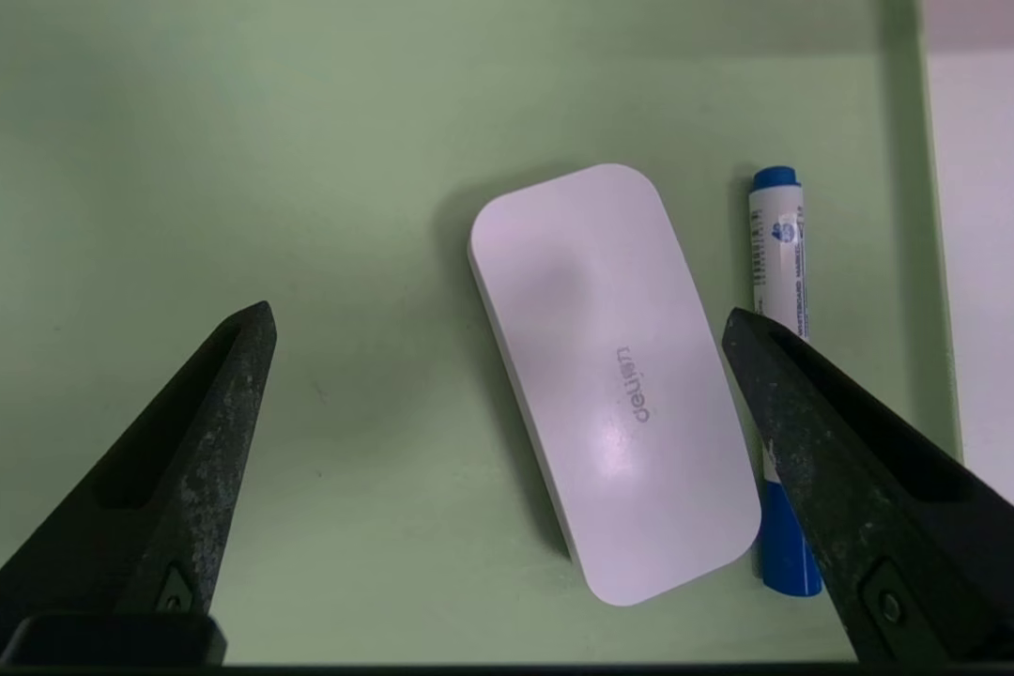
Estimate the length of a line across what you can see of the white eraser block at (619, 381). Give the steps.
Physical size ≈ 13.1 cm
Edges: (550, 179), (688, 581)
Size in pixels = √((688 - 550)² + (581 - 179)²) = 425 px
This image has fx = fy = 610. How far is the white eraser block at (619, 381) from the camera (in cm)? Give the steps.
Depth = focal length × physical size / size in pixels = 610 × 13.1 / 425 = 18.8 cm
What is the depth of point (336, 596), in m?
0.20
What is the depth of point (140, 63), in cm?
19.0
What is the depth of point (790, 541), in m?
0.20
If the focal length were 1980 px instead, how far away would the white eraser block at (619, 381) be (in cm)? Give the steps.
Depth = focal length × physical size / size in pixels = 1980 × 13.1 / 425 = 61.0 cm
